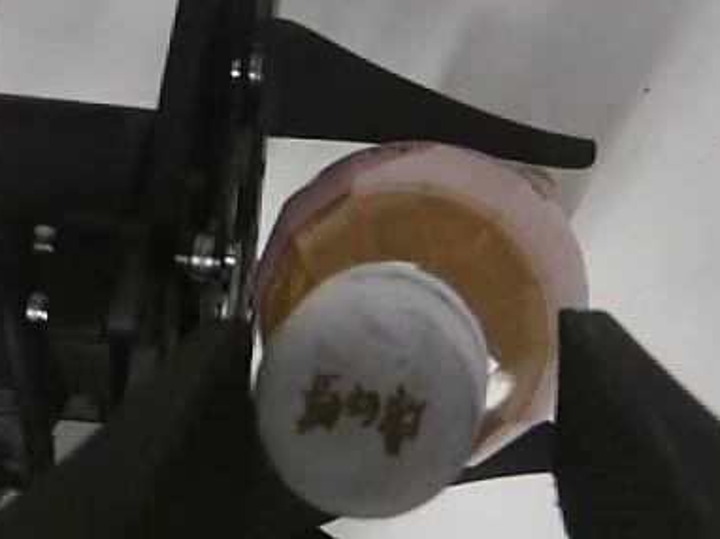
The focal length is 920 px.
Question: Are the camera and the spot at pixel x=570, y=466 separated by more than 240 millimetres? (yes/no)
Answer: no

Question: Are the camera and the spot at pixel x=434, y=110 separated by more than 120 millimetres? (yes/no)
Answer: yes

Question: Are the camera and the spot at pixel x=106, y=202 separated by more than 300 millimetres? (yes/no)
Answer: no

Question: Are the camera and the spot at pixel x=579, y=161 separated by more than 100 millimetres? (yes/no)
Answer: yes

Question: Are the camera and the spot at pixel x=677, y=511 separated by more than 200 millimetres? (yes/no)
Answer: no

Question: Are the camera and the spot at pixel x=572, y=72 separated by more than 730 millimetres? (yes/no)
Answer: no

